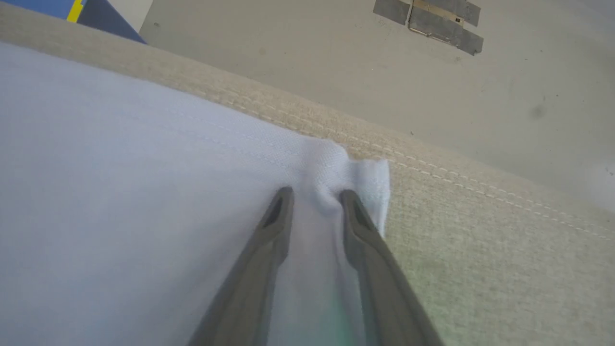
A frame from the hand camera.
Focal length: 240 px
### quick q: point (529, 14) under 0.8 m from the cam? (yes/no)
Yes.

